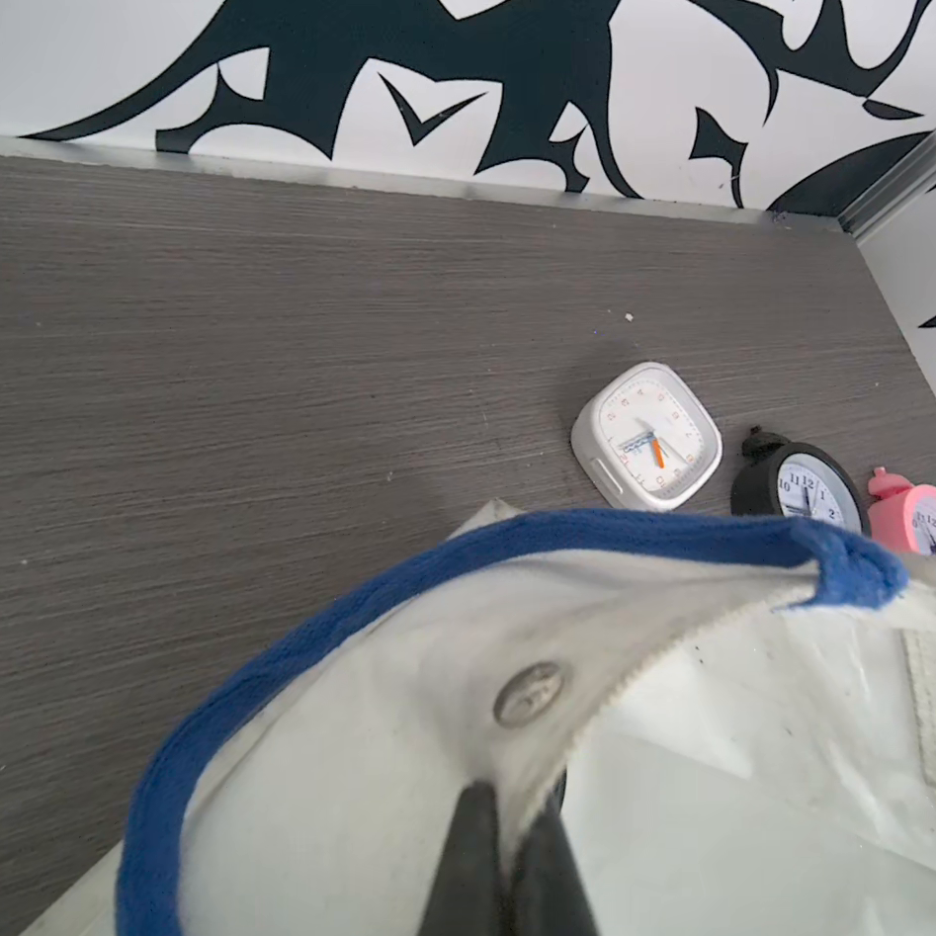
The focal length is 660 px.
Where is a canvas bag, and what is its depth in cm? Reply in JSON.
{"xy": [901, 836], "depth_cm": 22.1}
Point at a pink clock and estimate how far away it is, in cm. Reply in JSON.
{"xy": [921, 523], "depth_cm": 55.7}
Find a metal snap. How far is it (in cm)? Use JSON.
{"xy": [525, 696], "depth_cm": 10.3}
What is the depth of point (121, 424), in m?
0.354
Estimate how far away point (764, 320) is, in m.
0.648
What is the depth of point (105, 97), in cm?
41.3
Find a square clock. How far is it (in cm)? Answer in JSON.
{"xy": [644, 437], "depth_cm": 45.4}
